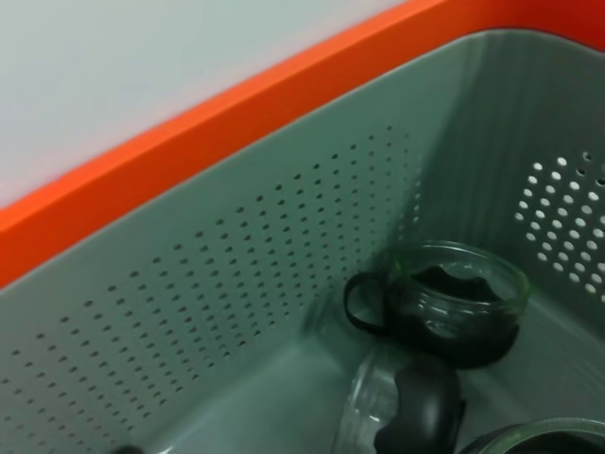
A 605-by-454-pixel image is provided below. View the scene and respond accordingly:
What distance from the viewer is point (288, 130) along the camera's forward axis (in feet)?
0.75

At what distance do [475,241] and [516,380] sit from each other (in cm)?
8.3

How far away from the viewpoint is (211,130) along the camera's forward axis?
0.21 m

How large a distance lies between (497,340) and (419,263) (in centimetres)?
6.2

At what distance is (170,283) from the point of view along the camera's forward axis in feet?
0.80

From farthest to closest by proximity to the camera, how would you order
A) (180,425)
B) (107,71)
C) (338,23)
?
(180,425) → (338,23) → (107,71)

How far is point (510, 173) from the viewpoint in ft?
0.99

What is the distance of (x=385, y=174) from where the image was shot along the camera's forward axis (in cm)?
28.6

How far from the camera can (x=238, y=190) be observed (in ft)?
0.76

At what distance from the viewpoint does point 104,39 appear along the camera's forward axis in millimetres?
176

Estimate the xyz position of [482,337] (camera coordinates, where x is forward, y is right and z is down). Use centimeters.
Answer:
(29.4, 9.4, 5.4)

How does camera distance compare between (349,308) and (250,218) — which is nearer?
(250,218)

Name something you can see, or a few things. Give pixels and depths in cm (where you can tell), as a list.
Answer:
- glass cup (454,302)
- orange rim clip (189,142): 20.3 cm

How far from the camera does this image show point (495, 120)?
283mm

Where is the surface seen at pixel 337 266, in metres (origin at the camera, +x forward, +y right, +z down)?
(0.318, 0.023, 0.020)

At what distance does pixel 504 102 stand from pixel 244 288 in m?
0.15

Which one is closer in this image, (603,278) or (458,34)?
(458,34)

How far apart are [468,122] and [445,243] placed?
82mm
